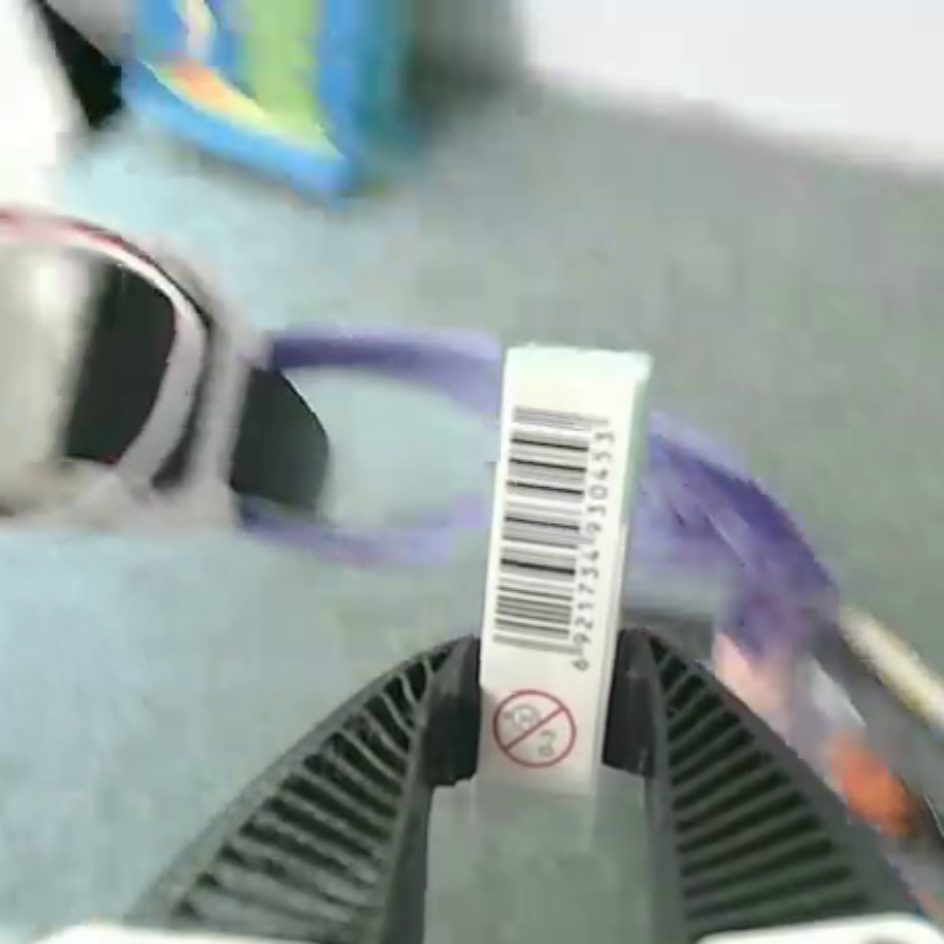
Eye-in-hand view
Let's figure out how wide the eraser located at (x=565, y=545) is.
0.017m.
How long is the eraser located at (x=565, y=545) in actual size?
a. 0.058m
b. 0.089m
a
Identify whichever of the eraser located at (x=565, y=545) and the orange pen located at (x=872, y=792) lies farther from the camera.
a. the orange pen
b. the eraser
a
